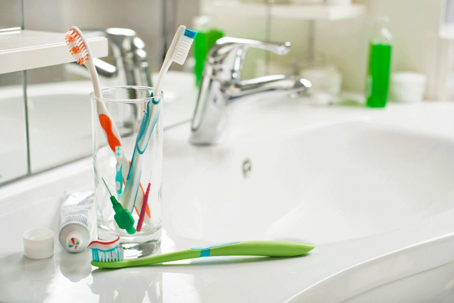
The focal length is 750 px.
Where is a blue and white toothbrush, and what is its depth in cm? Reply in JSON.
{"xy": [153, 115], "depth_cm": 64.3}
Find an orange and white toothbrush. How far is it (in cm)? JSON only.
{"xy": [102, 112], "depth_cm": 63.4}
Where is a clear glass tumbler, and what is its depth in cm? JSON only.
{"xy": [119, 159], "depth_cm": 63.9}
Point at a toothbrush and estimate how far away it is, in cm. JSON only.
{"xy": [205, 252], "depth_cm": 64.2}
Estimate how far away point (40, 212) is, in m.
0.729
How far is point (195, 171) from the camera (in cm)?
87.2
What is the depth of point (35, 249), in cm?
64.1
